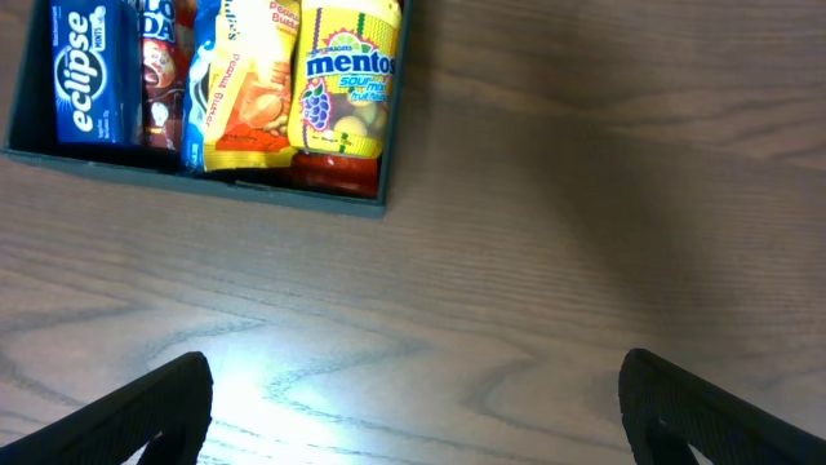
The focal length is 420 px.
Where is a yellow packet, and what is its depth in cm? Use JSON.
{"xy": [349, 40], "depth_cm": 21.5}
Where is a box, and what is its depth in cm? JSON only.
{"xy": [23, 147], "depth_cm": 21.7}
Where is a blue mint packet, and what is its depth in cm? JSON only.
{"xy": [96, 40], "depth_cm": 22.0}
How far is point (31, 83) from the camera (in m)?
0.22
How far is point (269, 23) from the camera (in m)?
0.21
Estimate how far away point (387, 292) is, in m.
0.30
